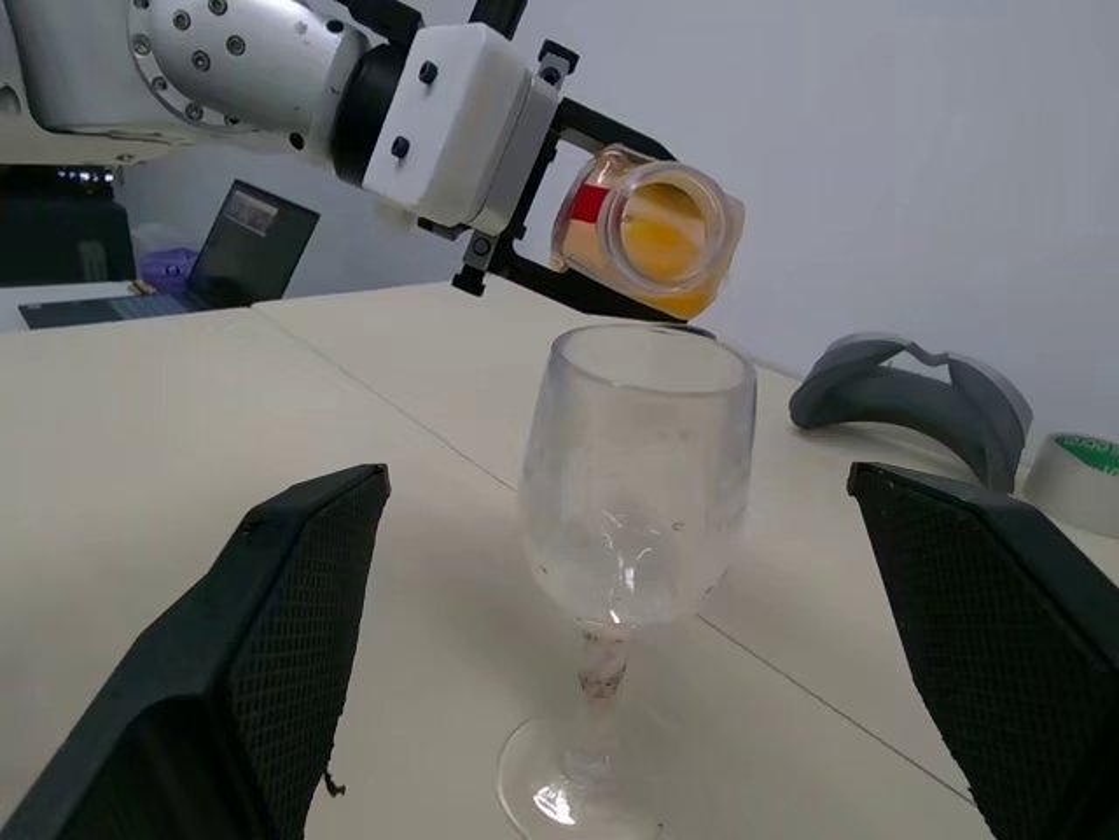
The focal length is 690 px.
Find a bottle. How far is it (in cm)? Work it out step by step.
Pixel: (647, 226)
Edges: (569, 196), (729, 261)
Size in pixels = √((729 − 569)² + (261 − 196)²) = 173 px
True size ≈ 4.8 cm
Distance = focal length × true size ÷ size in pixels = 690 × 4.8 ÷ 173 = 19.1 cm
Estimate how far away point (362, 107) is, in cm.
21.4
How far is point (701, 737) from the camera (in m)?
0.289
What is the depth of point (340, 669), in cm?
8.1
